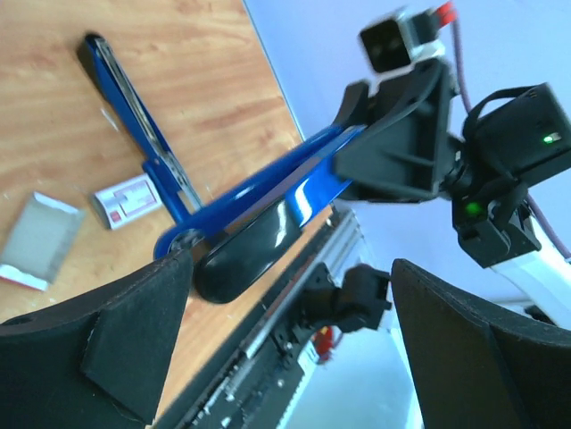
Q: the camera and the spot at (41, 177) more than 20 centimetres apart? Answer yes or no.
A: Yes
Q: From the camera, how far is the spot at (325, 405)?
A: ~58.6 centimetres
Q: Depth of the spot at (513, 374) from the viewer?
A: ~6.6 centimetres
Q: How far apart are the spot at (513, 374) and the spot at (41, 177) in real space, point to point?
A: ~37.3 centimetres
Q: Tell me the distance between the spot at (271, 392) and the spot at (264, 22).
A: ~66.9 centimetres
